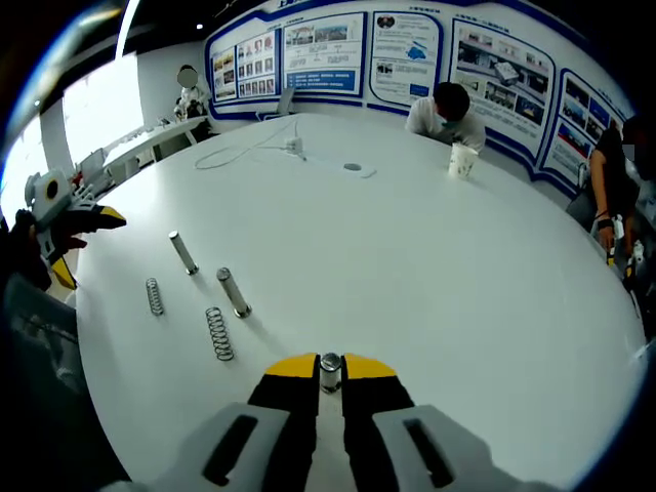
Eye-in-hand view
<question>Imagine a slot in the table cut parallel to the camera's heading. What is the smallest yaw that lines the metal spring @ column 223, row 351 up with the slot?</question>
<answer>29°.</answer>
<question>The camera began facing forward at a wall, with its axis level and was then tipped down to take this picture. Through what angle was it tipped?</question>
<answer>43°.</answer>
